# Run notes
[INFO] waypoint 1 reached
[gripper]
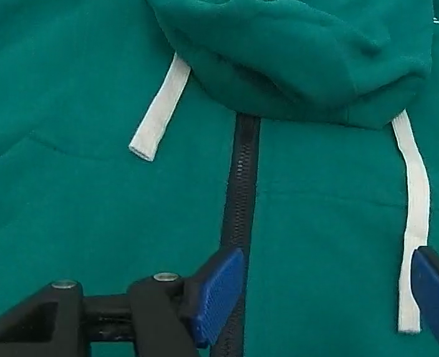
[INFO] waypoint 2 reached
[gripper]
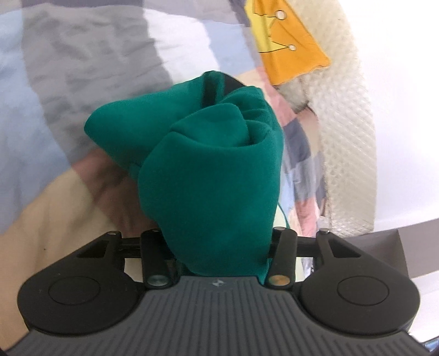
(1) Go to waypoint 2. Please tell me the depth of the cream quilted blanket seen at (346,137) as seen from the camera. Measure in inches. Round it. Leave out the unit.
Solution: 40
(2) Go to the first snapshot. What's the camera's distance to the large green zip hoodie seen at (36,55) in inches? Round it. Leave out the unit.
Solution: 11
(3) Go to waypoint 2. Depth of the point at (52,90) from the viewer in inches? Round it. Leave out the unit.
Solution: 5
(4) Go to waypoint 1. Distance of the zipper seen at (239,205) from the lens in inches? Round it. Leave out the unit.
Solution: 10
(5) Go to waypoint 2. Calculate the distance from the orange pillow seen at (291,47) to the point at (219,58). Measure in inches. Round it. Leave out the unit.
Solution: 22
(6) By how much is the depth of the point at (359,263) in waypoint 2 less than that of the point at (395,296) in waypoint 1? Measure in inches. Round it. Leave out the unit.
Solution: 7
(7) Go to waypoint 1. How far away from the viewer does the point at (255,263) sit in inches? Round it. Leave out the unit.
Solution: 9
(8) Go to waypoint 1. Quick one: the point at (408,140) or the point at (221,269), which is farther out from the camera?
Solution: point at (408,140)
